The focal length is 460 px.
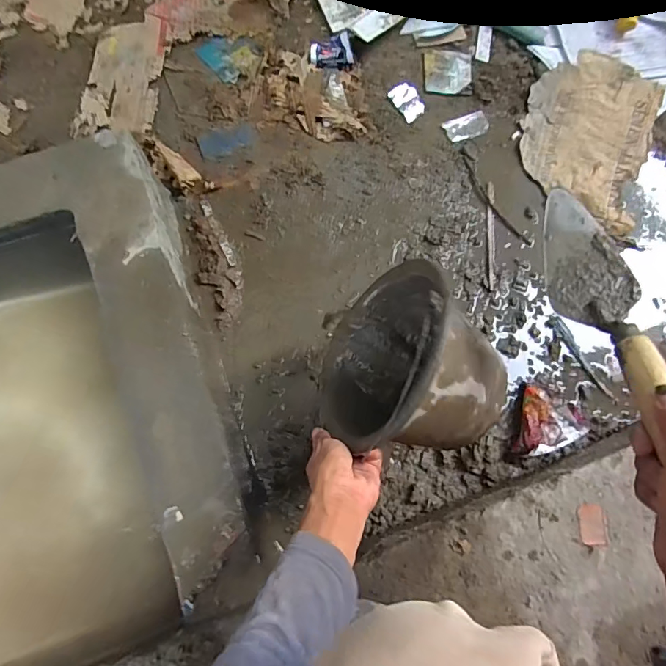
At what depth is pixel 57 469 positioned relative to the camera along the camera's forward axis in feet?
2.218

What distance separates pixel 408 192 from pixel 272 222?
0.968 feet

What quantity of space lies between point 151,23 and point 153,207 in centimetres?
62.3

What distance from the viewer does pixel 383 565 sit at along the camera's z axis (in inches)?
22.10

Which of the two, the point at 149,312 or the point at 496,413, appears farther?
the point at 149,312

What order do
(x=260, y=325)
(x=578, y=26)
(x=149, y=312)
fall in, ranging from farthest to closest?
(x=578, y=26)
(x=260, y=325)
(x=149, y=312)

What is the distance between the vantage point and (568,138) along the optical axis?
1.059 m

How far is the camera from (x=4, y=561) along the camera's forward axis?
0.640 metres

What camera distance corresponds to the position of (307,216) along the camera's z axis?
0.937 meters

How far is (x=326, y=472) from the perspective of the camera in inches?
18.86

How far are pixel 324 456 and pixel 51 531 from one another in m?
0.442

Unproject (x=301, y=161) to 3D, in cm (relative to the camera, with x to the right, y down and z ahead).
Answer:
(-6.6, -36.2, 97.3)

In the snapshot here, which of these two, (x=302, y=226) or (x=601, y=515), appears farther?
(x=302, y=226)

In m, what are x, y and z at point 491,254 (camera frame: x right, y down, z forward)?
(0.329, -0.162, 0.955)

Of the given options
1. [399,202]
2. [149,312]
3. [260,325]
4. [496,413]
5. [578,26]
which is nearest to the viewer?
[496,413]

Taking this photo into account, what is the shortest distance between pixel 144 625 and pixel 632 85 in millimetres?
1430

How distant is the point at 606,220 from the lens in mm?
1002

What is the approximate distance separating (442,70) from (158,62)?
0.646 metres

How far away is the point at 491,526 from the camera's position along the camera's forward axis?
580 mm

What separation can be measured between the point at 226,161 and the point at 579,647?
993 millimetres

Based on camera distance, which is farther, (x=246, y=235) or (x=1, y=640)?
(x=246, y=235)

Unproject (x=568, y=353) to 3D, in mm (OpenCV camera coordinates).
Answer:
(463, 40, 903)

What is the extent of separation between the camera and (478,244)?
961 millimetres
